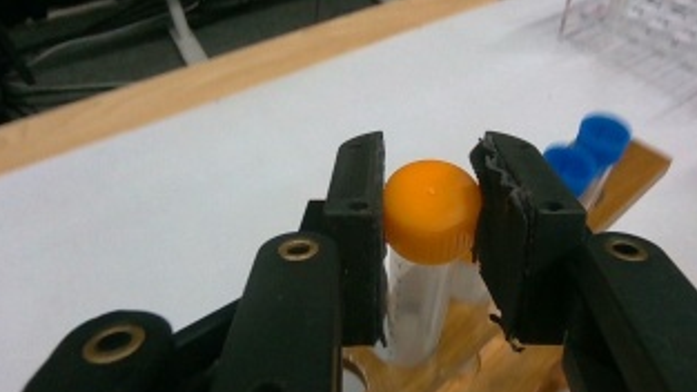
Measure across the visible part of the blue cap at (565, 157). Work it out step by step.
True span ≈ 1.6 cm
Edge pixels: (552, 144), (590, 182)
Span in pixels = sqrt((590 - 552)^2 + (182 - 144)^2) = 54 px
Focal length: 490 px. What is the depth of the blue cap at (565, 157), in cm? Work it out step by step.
Depth = focal length * true span / span in pixels = 490 * 1.6 / 54 = 14.5 cm
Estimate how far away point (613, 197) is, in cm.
18.7
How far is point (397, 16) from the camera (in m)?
0.52
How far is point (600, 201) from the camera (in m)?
0.18
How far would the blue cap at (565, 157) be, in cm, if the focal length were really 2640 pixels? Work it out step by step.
Depth = focal length * true span / span in pixels = 2640 * 1.6 / 54 = 78.2 cm
